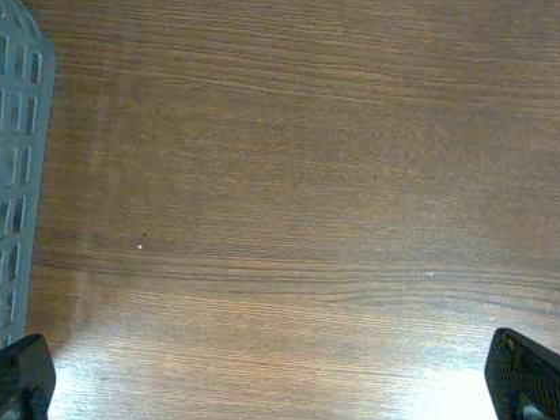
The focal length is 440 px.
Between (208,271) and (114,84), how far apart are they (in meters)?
0.17

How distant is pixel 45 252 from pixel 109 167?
0.304ft

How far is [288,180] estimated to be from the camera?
365 millimetres

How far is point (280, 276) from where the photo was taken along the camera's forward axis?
0.38 metres

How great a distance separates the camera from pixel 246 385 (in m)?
0.39

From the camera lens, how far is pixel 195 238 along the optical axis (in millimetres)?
372

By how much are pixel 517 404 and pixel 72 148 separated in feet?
1.20

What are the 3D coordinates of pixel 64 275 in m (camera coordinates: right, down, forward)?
(-0.185, 0.056, 0.377)

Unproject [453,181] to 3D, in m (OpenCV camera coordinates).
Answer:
(0.142, -0.024, 0.364)

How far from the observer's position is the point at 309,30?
351mm

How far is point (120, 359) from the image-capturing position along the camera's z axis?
1.264 feet

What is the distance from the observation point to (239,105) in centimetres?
35.8

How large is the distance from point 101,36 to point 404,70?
0.810 ft

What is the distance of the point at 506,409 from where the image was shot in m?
0.09

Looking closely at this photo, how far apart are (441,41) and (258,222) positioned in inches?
8.15

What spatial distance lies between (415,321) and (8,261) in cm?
33.0

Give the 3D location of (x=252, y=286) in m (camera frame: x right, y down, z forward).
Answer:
(-0.024, 0.064, 0.376)

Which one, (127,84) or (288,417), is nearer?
(127,84)

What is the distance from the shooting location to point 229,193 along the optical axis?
0.37m

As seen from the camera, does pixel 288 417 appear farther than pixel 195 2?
Yes

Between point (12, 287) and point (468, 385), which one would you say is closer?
point (12, 287)
